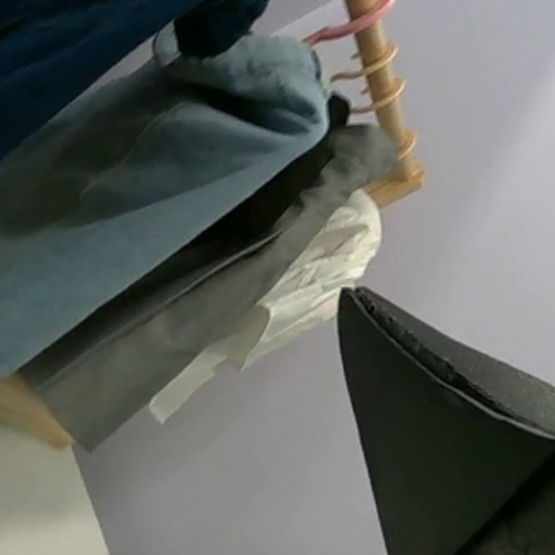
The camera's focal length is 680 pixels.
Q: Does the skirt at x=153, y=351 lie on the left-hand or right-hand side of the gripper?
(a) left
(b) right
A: (a)
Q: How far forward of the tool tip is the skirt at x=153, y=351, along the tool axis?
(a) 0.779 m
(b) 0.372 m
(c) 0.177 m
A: (c)
